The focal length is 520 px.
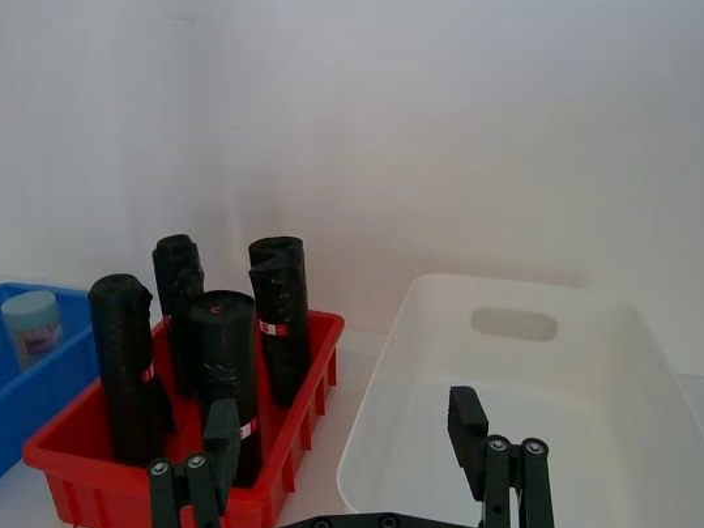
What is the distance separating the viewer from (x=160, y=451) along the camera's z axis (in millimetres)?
418

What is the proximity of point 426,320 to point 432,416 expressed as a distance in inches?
3.51

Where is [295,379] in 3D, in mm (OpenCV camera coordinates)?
(-51, 104, 467)

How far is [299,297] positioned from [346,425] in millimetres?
129

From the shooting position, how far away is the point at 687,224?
0.487 meters

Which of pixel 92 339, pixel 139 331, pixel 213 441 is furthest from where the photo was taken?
pixel 92 339

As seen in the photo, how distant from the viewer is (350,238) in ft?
1.919

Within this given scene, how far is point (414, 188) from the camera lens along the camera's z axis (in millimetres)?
541

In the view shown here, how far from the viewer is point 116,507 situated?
0.346 m

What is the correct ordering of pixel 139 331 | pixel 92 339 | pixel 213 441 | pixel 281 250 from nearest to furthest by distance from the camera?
pixel 213 441, pixel 139 331, pixel 281 250, pixel 92 339

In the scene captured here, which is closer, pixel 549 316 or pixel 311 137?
pixel 549 316

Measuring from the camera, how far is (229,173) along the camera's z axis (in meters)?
0.586

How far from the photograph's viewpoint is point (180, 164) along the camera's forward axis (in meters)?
0.595

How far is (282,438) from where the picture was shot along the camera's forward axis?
361 mm

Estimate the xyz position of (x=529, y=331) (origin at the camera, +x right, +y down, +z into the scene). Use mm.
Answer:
(168, 63, 495)

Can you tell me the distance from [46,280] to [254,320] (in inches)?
21.42

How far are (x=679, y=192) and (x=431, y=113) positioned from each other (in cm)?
23.8

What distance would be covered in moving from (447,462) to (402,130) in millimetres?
311

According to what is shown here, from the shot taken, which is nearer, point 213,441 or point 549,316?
point 213,441

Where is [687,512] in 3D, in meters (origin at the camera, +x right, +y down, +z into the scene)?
(0.193, 0.143, 0.305)

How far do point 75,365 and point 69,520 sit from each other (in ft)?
0.487

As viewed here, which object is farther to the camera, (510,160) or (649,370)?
(510,160)

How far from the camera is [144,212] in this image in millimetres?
636
